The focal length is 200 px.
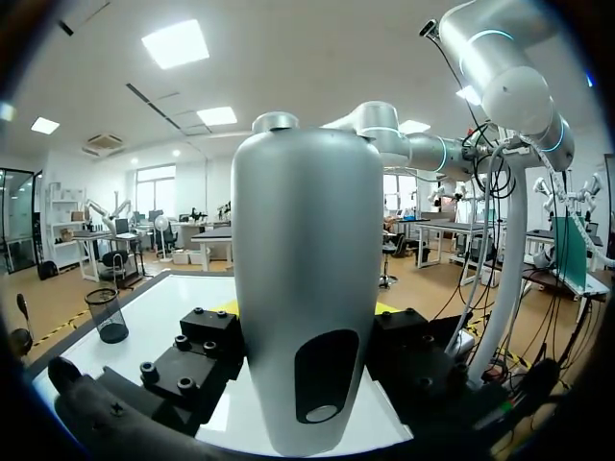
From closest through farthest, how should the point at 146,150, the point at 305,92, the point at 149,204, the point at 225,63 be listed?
the point at 225,63
the point at 305,92
the point at 146,150
the point at 149,204

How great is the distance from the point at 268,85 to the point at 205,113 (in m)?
1.242

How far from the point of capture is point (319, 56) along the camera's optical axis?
1596mm

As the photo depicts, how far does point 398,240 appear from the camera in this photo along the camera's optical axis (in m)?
2.783

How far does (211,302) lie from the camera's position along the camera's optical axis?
492mm

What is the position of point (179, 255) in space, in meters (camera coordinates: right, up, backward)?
(-2.483, -0.619, -3.372)

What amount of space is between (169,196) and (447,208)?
8.142 m

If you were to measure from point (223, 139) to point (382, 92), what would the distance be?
3.222 metres

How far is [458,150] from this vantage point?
0.483 m

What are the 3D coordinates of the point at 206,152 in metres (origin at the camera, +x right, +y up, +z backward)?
(-2.522, 1.811, -4.434)

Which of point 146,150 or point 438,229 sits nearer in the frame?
point 438,229

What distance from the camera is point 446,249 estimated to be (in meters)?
3.858

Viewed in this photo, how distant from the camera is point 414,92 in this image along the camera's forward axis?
6.924 feet

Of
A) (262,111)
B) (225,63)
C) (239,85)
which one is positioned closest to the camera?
(225,63)

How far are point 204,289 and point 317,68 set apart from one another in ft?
7.935

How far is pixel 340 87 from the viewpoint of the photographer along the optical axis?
7.439 ft

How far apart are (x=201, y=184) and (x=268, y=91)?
140.33 inches

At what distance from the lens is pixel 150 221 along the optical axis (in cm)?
454.4

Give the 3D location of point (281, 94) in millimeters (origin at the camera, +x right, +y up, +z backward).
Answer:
(-361, 1836, -2438)

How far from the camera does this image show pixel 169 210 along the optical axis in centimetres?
479.2

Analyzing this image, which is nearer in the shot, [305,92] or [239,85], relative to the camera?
[239,85]

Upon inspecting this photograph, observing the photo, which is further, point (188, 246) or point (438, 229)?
point (188, 246)

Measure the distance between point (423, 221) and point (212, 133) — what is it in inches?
178.02
